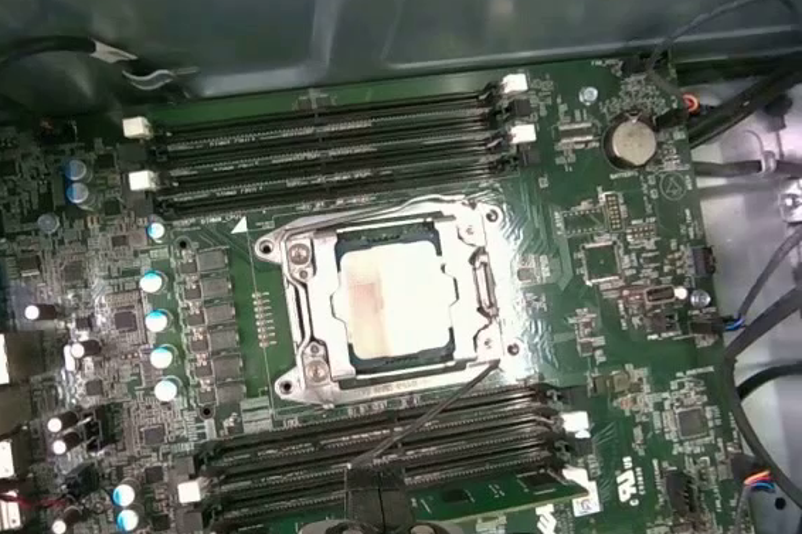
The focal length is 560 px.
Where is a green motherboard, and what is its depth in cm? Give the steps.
Location: (271, 272)
Edges: (31, 391), (717, 324)
Apparent size = sqrt((717 - 31)^2 + (391 - 324)^2) = 689 px
Physical size: about 27.5 cm
Distance from the camera = focal length * physical size / apparent size = 560 * 27.5 / 689 = 22.4 cm
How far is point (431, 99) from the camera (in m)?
0.23
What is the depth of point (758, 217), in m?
0.26
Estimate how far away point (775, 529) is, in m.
0.25
